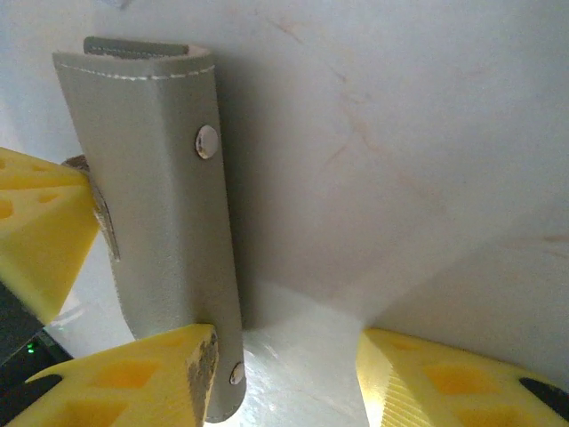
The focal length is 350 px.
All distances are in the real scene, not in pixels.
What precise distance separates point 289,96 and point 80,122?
0.191ft

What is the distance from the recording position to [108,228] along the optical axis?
10.7 cm

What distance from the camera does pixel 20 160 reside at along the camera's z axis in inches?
4.61

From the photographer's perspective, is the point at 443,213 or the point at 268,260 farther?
the point at 268,260

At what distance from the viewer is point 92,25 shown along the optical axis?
0.369 ft

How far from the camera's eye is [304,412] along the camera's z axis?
0.118 metres

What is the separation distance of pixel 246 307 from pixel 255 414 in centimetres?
5.7

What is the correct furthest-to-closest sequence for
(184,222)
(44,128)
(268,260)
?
(44,128)
(268,260)
(184,222)

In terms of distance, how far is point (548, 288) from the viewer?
0.190ft

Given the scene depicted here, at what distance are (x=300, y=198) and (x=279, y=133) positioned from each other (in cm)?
1.6

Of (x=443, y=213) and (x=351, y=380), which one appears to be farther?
(x=351, y=380)

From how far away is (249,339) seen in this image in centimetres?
12.2

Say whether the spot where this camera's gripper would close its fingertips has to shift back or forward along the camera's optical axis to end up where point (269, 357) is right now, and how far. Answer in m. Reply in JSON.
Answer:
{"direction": "forward", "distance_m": 0.024}

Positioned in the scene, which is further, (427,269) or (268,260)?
(268,260)

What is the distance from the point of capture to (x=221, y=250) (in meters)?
0.086

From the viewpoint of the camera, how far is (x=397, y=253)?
0.073 meters

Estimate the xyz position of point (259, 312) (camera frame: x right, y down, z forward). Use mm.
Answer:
(-8, 32, 113)

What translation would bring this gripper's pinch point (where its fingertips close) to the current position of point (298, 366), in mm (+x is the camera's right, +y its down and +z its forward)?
(4, 15, 16)

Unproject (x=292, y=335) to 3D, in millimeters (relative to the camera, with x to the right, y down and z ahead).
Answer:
(3, 37, 106)

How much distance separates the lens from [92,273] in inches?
8.23

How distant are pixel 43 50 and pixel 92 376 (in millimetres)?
138

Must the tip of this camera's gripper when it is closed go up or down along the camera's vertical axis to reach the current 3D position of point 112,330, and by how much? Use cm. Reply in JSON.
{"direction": "down", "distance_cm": 4.3}

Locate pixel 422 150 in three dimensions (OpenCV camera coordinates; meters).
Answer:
(0.025, -0.011, 0.062)

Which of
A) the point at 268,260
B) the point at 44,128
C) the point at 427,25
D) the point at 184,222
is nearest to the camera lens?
the point at 427,25

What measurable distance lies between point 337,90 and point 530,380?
0.064 meters

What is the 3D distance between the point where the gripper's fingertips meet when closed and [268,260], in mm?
22
